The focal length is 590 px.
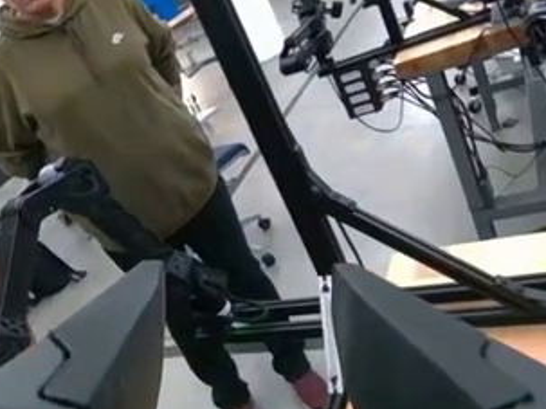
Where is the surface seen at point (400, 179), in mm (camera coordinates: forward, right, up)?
(2880, 595, 123)

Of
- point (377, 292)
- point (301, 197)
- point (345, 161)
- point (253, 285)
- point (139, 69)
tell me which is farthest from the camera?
point (345, 161)

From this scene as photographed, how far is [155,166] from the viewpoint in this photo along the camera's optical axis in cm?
149.9

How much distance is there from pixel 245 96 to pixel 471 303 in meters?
0.400

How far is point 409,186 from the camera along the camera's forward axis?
2781 millimetres

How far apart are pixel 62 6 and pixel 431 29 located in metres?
1.186

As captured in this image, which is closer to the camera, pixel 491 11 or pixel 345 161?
pixel 491 11

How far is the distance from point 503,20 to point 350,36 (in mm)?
570

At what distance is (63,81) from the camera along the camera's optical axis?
4.563 ft

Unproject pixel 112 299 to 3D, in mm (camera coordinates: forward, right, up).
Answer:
(84, -24, -14)

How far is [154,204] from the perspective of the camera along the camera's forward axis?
1.529 m

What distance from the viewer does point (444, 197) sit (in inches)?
102.07

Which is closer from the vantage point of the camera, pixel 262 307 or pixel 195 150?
pixel 262 307

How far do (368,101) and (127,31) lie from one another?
92.2 cm

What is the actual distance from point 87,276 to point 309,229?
2.917 meters

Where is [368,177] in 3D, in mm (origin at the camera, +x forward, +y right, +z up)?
(3037, 469, 139)

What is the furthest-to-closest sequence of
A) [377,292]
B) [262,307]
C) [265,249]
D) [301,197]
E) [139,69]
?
[265,249] → [139,69] → [262,307] → [301,197] → [377,292]

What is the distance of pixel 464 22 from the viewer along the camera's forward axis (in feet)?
6.204

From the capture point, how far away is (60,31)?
4.568ft

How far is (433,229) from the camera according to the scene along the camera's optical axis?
2424 millimetres

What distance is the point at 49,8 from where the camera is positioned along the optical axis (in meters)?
1.338

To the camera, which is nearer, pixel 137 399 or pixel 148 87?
pixel 137 399

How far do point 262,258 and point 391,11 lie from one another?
1.211 metres
